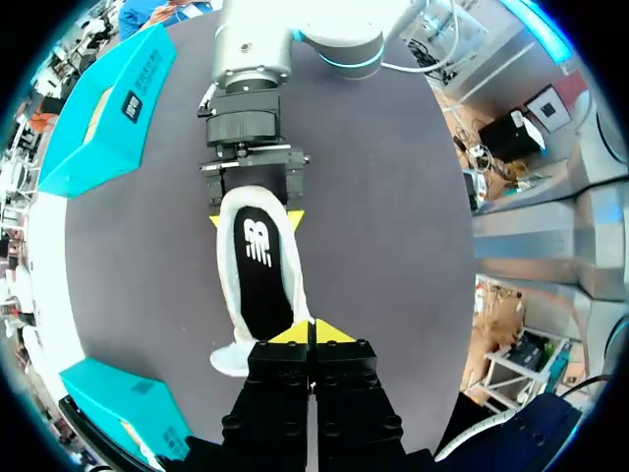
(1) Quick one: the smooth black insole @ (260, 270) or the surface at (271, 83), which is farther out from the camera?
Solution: the smooth black insole @ (260, 270)
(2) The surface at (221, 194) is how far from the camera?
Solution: 23.5 centimeters
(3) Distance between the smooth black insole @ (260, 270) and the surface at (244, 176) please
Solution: 14.7 centimeters
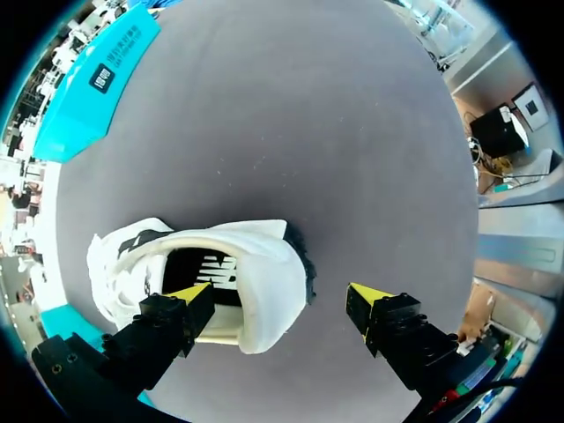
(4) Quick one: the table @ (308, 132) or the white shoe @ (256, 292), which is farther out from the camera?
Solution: the table
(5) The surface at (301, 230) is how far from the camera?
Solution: 18.5 centimeters
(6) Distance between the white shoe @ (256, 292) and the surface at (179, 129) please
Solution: 22.4 centimeters
